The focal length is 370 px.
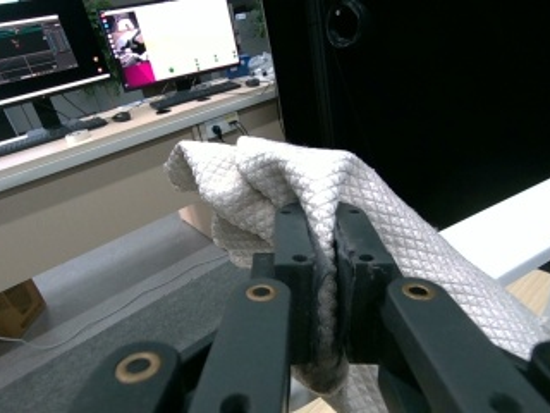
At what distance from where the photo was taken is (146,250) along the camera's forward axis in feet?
6.843

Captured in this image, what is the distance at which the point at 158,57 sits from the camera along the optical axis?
1.814 m

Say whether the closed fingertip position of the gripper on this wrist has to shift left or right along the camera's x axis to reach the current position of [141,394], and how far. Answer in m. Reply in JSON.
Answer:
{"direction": "left", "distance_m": 0.031}

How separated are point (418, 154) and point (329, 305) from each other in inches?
55.47

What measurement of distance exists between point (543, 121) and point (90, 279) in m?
2.025

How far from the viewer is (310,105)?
1.576 metres

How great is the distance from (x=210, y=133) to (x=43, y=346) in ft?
3.684

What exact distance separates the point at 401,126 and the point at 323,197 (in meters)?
1.392

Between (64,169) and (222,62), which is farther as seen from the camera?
(222,62)

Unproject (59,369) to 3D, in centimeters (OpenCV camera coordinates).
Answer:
(-81.4, 61.4, 142.3)

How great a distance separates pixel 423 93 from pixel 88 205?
1.295m

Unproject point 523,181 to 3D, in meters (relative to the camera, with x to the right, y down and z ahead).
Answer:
(0.780, -0.078, 1.139)

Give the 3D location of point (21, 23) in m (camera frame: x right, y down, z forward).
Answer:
(-1.008, -0.729, 1.506)

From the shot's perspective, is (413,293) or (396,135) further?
(396,135)

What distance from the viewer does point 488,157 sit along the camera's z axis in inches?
46.65

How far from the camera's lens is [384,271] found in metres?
0.077

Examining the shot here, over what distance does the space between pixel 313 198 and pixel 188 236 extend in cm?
211.3

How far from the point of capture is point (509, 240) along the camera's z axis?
0.158 meters

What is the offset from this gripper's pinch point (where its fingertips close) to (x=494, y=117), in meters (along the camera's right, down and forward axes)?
(0.660, -0.280, 1.005)

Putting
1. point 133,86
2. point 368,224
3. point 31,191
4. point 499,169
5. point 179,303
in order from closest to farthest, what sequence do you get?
point 368,224 < point 499,169 < point 31,191 < point 179,303 < point 133,86

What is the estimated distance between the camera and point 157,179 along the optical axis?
160.4 centimetres

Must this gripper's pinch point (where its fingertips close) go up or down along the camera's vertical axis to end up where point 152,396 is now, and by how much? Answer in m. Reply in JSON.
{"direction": "down", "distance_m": 0.018}

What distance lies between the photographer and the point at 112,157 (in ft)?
4.751

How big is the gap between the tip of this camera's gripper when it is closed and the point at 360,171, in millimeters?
25

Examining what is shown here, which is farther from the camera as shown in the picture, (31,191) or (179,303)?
(179,303)

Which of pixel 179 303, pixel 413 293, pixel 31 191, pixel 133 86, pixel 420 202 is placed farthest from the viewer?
pixel 133 86

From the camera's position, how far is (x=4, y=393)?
1.363 metres
